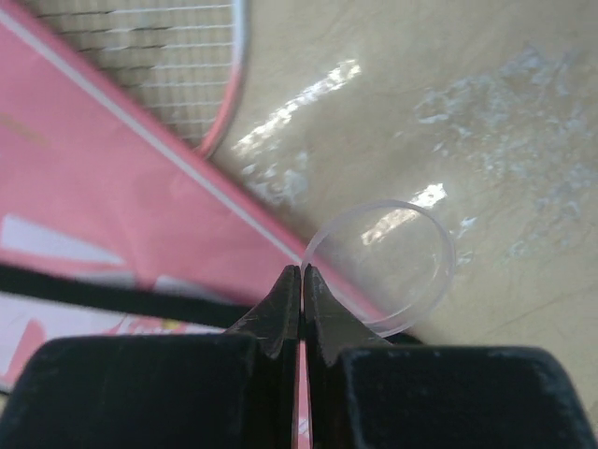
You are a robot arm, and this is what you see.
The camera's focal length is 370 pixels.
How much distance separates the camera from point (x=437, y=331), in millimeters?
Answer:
246 millimeters
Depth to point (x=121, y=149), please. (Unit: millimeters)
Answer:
191 millimeters
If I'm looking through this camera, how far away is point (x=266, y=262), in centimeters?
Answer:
21.5 centimeters
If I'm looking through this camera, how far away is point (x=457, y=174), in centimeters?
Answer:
21.7 centimeters
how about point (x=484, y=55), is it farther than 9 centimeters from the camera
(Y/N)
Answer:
Y
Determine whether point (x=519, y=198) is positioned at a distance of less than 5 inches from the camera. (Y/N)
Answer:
N
